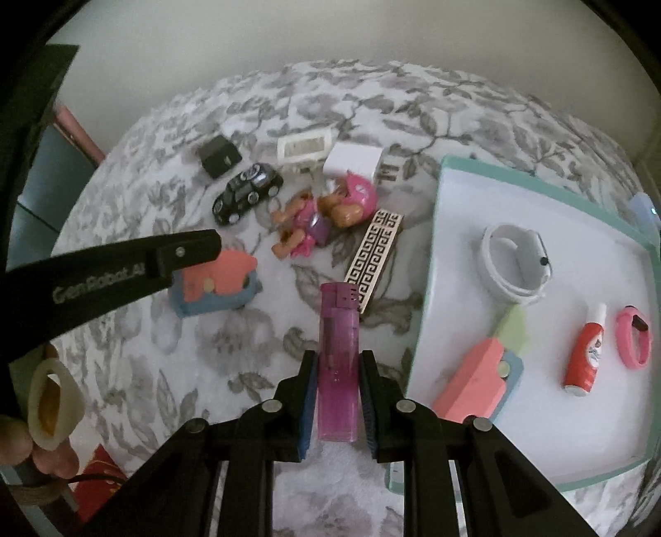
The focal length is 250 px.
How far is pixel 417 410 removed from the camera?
7.6cm

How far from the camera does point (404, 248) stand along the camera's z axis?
178 millimetres

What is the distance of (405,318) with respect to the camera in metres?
0.16

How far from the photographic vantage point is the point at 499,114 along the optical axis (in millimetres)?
213

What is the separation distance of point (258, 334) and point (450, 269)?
144 mm

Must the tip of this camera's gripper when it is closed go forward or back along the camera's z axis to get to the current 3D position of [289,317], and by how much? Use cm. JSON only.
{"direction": "forward", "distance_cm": 4.8}

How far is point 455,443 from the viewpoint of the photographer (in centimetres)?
6.3

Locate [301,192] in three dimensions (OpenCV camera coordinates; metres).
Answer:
(-0.030, -0.088, 0.213)

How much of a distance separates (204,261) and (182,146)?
330mm

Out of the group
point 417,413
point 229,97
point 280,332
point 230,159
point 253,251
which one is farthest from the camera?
point 229,97

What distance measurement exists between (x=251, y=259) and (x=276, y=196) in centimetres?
8.2

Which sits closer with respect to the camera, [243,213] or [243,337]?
[243,337]

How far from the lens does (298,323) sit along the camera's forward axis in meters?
0.17

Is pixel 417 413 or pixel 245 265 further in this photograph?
pixel 245 265

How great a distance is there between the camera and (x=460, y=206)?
17.8 cm

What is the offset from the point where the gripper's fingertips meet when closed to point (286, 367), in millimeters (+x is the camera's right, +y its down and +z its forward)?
(-34, 15, 36)

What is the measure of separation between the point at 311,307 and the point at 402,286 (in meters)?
0.06

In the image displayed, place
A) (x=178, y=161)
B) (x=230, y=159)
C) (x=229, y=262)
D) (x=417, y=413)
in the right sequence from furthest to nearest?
(x=178, y=161) > (x=230, y=159) > (x=229, y=262) > (x=417, y=413)

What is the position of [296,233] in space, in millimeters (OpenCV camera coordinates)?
(-28, -41, 175)

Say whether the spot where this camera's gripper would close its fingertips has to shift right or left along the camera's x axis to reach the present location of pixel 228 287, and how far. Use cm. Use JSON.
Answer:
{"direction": "left", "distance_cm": 7.0}

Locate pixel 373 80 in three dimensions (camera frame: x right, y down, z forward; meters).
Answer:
(0.056, -0.305, 0.270)

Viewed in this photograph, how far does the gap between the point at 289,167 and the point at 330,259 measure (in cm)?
9.3

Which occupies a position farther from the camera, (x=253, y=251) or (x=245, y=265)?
(x=253, y=251)

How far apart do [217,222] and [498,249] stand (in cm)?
24.0

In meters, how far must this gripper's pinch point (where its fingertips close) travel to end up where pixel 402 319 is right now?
0.06

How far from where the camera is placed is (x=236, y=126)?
11.05 inches

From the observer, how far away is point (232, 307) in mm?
186
